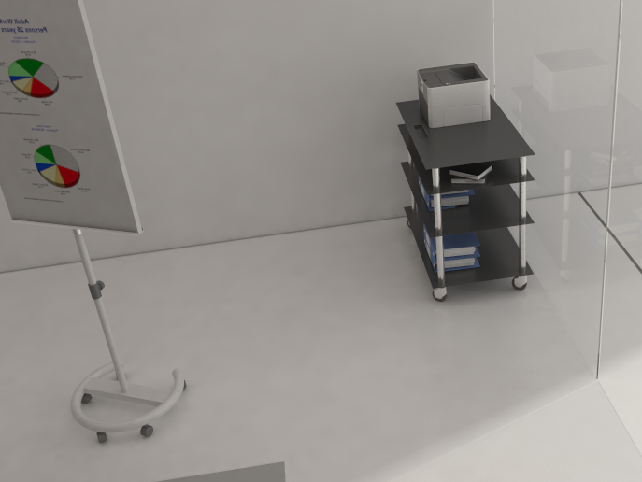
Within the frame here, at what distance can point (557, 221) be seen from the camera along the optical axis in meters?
4.18

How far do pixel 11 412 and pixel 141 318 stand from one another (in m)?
0.89

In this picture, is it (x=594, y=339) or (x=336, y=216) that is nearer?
(x=594, y=339)

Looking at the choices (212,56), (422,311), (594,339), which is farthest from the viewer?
(212,56)

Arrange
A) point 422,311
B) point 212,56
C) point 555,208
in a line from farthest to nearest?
point 212,56, point 422,311, point 555,208

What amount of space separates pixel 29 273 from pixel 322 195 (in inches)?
77.1

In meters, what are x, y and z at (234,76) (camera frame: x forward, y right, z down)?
(4.98, -0.52, -0.99)

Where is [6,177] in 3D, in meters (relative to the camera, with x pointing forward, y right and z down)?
(3.64, -1.35, -0.28)

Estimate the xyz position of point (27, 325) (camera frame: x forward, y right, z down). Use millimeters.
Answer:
(4921, -1702, 492)

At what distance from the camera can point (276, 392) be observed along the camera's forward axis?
4.12 m

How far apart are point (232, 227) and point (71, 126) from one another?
2.19 m

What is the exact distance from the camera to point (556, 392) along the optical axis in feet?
12.7

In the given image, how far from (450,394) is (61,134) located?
2.11 m

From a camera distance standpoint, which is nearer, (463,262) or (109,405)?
(109,405)

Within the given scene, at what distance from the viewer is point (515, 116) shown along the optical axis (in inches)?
186

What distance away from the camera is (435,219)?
14.3ft

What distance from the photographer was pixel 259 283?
5.02m

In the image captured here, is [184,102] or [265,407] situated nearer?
[265,407]

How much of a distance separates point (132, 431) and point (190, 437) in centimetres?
30

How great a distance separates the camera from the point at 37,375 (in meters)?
4.49

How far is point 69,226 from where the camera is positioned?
363cm

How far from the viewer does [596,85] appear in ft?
11.1

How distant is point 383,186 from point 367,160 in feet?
0.72
